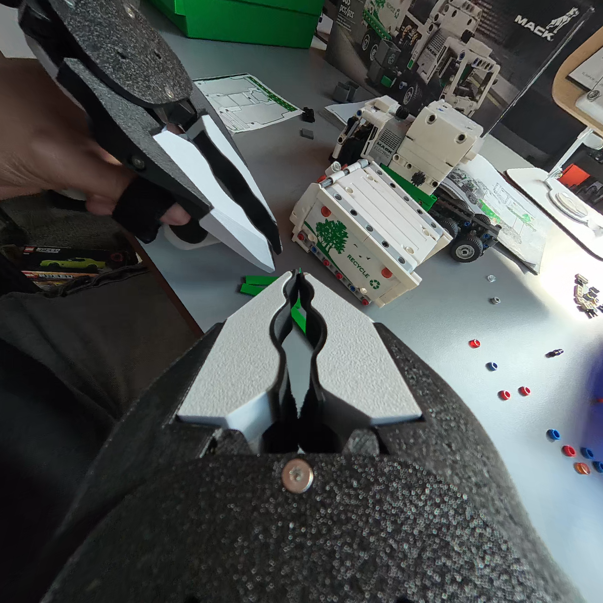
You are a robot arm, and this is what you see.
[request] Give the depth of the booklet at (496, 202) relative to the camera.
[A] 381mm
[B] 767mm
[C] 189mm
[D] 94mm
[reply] [A]
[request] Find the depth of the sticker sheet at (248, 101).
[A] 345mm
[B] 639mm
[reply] [A]
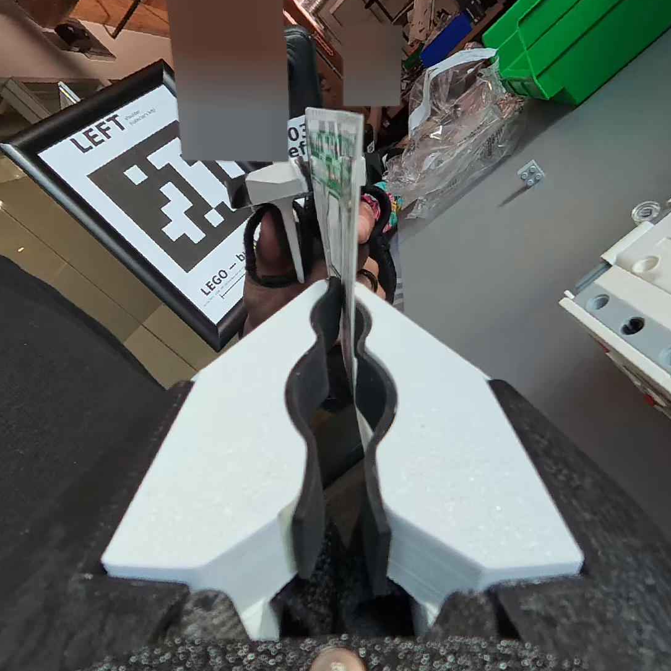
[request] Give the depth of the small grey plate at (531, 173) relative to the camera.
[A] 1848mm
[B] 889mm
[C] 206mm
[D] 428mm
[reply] [D]
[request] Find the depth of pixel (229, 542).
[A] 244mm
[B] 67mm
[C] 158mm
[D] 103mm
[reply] [B]
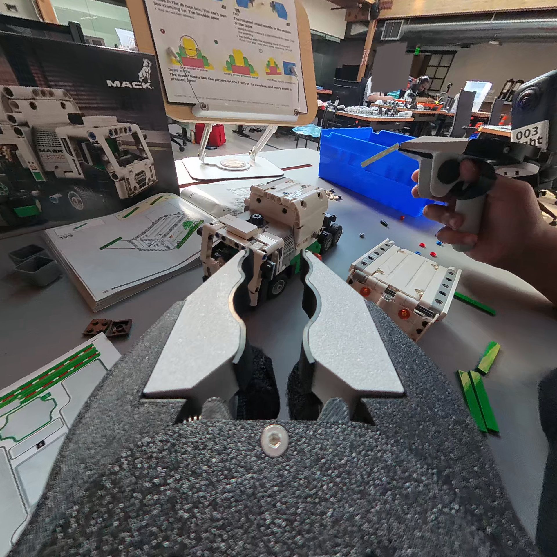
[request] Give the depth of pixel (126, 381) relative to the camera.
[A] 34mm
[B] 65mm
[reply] [B]
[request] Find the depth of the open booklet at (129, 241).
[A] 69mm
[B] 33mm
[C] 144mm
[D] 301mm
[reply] [D]
